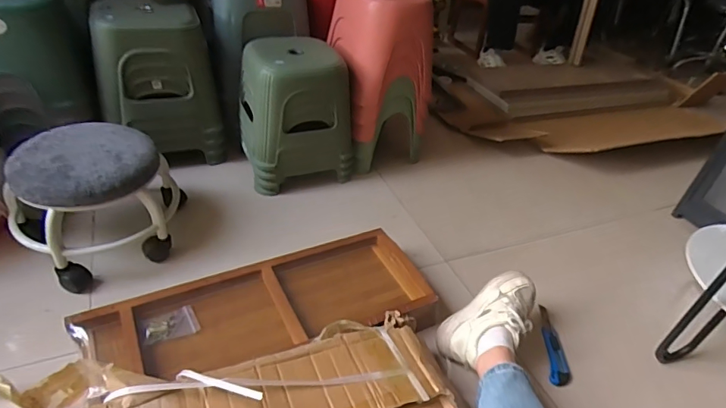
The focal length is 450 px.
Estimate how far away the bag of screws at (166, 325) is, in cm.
83.9
